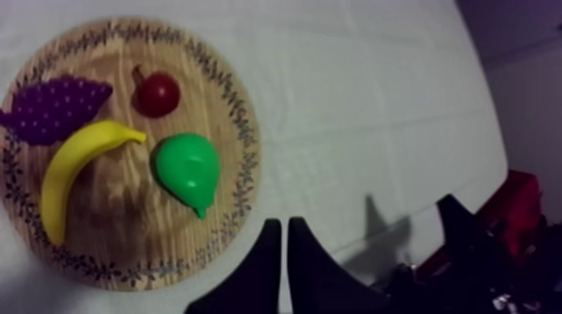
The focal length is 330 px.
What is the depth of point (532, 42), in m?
1.273
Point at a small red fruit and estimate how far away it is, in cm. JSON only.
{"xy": [158, 94], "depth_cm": 32.5}
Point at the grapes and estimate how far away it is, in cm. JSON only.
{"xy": [54, 109], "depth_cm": 25.9}
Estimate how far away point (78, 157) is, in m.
0.280
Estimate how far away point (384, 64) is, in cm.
59.8
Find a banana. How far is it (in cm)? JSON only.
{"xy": [70, 176], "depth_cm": 27.5}
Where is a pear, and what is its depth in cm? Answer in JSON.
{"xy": [188, 169], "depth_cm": 31.8}
